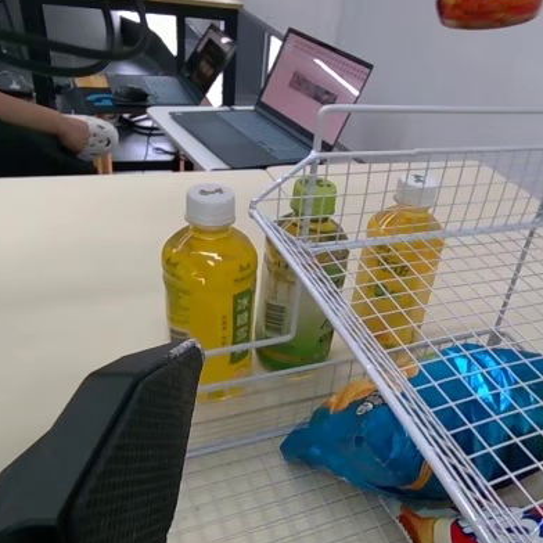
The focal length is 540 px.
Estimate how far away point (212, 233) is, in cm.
35.9
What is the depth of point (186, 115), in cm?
127.3
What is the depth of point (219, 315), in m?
0.378
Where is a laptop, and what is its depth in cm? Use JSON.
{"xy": [312, 75], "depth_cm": 121.7}
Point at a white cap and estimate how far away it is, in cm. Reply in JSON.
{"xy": [211, 207], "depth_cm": 35.1}
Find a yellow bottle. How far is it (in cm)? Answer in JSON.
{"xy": [398, 272], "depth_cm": 42.2}
